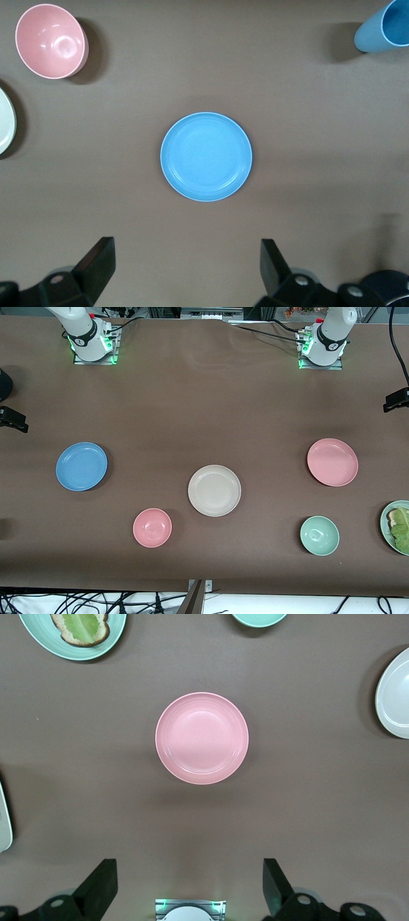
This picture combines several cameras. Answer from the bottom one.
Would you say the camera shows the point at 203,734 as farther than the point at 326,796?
No

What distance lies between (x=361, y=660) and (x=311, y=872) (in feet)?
1.723

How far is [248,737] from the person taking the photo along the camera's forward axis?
1.815 feet

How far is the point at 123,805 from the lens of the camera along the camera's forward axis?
23.29 inches

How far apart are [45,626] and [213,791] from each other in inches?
18.79

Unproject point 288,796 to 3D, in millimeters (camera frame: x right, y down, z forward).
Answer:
(197, 63, 594)

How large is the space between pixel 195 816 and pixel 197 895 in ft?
0.774

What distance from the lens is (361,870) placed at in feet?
2.166

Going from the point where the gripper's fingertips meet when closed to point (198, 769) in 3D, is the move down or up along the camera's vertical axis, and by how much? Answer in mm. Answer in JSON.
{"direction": "up", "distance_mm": 65}

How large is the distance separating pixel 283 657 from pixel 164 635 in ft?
0.804

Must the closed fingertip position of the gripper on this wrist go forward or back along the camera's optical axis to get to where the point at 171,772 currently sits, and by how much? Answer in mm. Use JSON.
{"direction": "forward", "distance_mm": 380}

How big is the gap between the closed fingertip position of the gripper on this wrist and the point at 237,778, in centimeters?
42.6

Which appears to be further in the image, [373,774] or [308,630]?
[373,774]

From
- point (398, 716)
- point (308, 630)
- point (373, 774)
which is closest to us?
point (308, 630)

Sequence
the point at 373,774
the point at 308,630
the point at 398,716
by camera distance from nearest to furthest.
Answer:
the point at 308,630 < the point at 398,716 < the point at 373,774

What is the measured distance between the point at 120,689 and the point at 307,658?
39.4 centimetres

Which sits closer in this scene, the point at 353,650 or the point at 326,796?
the point at 353,650

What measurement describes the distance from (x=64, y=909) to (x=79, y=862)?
62.8 centimetres

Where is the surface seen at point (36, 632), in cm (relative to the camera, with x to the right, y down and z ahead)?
(-32.5, -26.3, 47.1)

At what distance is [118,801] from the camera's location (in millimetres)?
589

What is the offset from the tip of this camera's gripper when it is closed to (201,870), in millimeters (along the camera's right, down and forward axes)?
(-2, 200, 484)

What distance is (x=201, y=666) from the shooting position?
20.04 inches

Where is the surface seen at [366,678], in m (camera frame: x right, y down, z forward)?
(0.340, -0.195, 0.520)

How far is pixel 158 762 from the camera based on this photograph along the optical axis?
56.5cm

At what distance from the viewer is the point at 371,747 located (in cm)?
56.3

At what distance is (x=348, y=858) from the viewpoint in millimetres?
649

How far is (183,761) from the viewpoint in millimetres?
559
